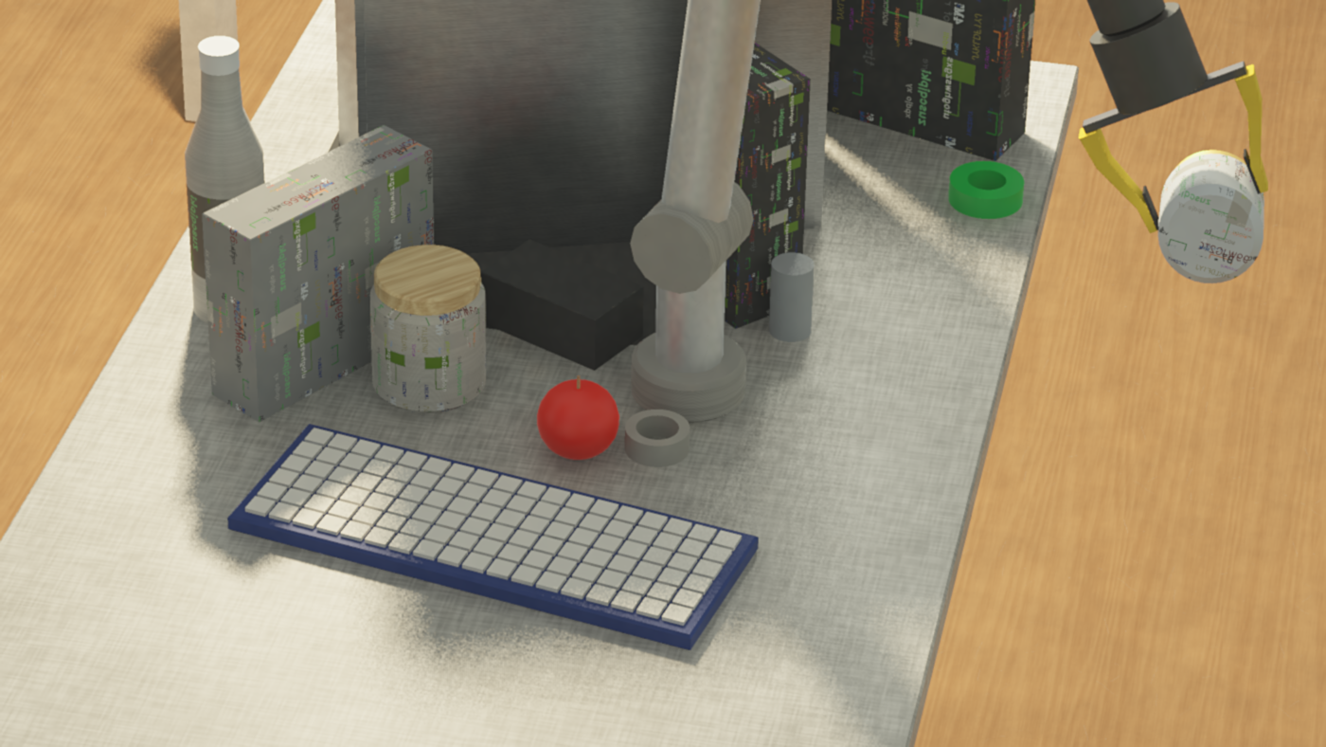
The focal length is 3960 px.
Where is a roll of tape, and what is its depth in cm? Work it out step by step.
Position in the image: (656, 428)
Endpoints: (625, 438), (689, 438)
Size in the image = 689 - 625 = 64 px
True size ~ 4.7 cm
Distance = focal length * true size / size in the image = 3960 * 4.7 / 64 = 290.8 cm
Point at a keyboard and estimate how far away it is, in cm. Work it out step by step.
Position in the image: (496, 536)
Endpoints: (264, 475), (727, 594)
Size in the image = sqrt((727 - 264)**2 + (594 - 475)**2) = 478 px
True size ~ 35.7 cm
Distance = focal length * true size / size in the image = 3960 * 35.7 / 478 = 295.8 cm
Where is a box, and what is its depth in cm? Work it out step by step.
Position in the image: (309, 268)
Endpoints: (208, 329), (433, 217)
Size in the image = sqrt((433 - 208)**2 + (329 - 217)**2) = 251 px
True size ~ 19.5 cm
Distance = focal length * true size / size in the image = 3960 * 19.5 / 251 = 307.6 cm
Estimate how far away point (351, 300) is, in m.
2.982
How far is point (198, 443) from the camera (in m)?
2.935
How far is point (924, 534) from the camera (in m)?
2.855
